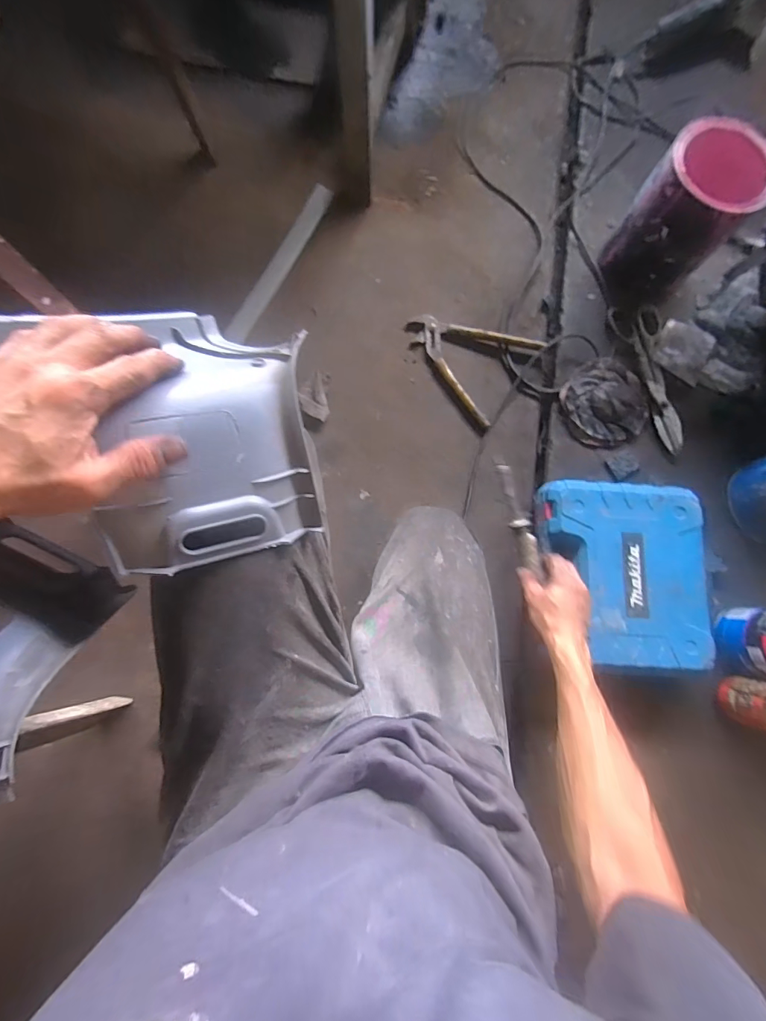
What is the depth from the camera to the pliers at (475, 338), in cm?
77.4
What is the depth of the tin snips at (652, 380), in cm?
75.4
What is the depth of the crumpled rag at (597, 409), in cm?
75.2
